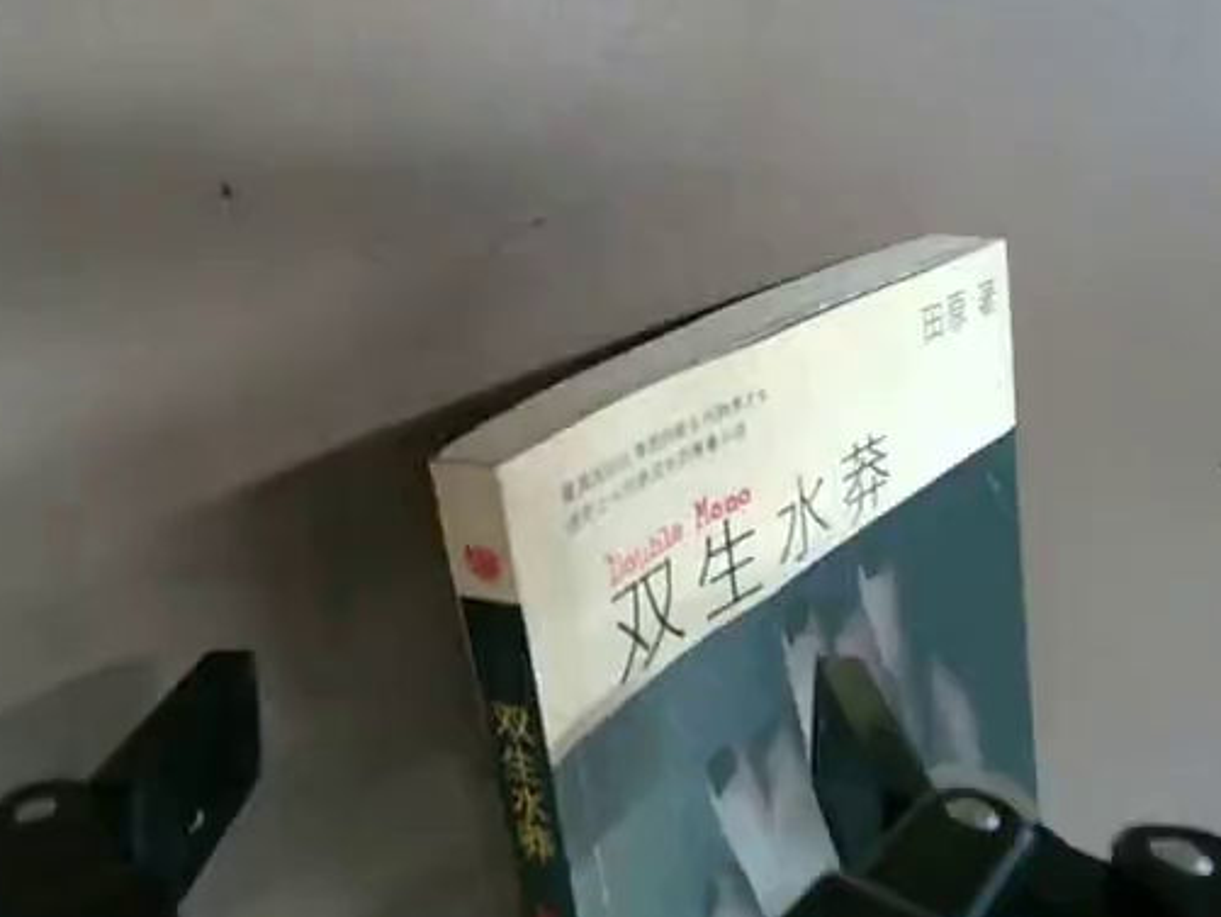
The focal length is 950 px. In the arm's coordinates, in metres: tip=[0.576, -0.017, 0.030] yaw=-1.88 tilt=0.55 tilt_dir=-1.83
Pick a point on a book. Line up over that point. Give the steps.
Book: at (772, 494)
Going straight down, the gripper lands at: (540, 669)
Error right in the picture ≈ 0.052 m
Error up in the picture ≈ 0.023 m
Picture right, in the arm's axes = (cos(yaw), sin(yaw)) = (cos(-1.88), sin(-1.88)) = (-0.304, -0.953)
Picture up, in the arm's axes = (-sin(yaw), cos(yaw)) = (0.953, -0.304)
Move = error right * picture right + error up * picture up = 0.052 * (-0.304, -0.953) + 0.023 * (0.953, -0.304) = (0.006, -0.057) m
Goal = tip + move = (0.576, -0.017) + (0.006, -0.057) = (0.582, -0.074) m
Distance to move = sqrt(0.006^2 + (-0.057)^2) = 0.057 m
Lined up to begin with (within 0.02 m)? 0.057 >= 0.02, so no
